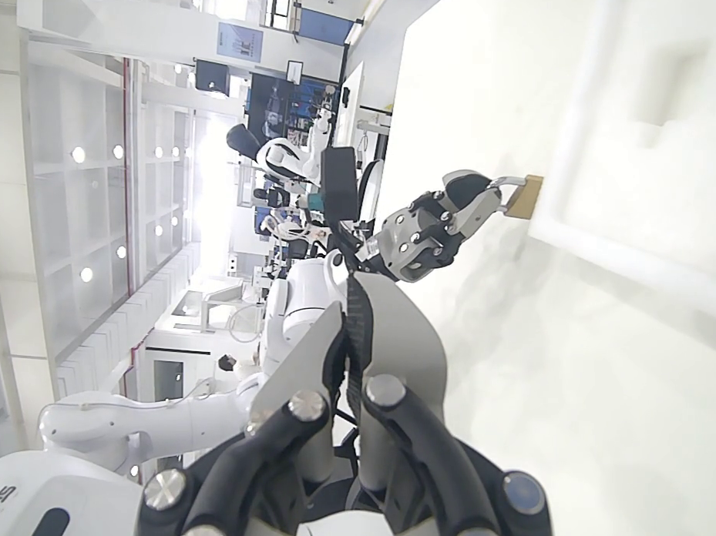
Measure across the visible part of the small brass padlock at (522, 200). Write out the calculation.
Physical size ≈ 4.0 cm
Endpoints: (516, 218), (531, 175)
Apparent size = √((531 − 516)² + (218 − 175)²) = 46 px
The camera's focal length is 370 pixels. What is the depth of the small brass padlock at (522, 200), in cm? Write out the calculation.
Depth = focal length × physical size / apparent size = 370 × 4.0 / 46 = 32.2 cm
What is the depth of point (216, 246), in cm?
609.6
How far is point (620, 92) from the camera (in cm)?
22.7
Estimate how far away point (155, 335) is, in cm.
550.4
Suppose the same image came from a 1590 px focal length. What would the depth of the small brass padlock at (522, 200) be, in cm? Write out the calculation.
Depth = focal length × physical size / apparent size = 1590 × 4.0 / 46 = 138.3 cm
